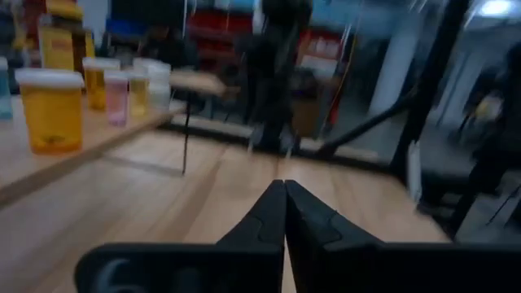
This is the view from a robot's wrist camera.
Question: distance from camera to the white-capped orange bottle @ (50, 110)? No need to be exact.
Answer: From the lens, the white-capped orange bottle @ (50, 110) is about 23 cm away.

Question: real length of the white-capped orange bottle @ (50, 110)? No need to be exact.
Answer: The overall length of the white-capped orange bottle @ (50, 110) works out to 8 cm.

